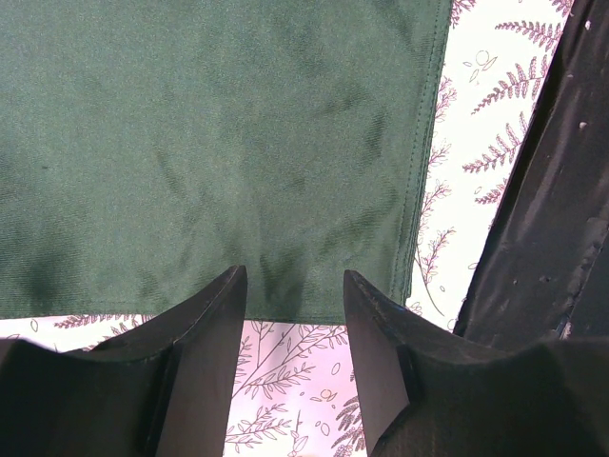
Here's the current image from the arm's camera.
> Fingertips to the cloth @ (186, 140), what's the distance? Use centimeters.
8.4
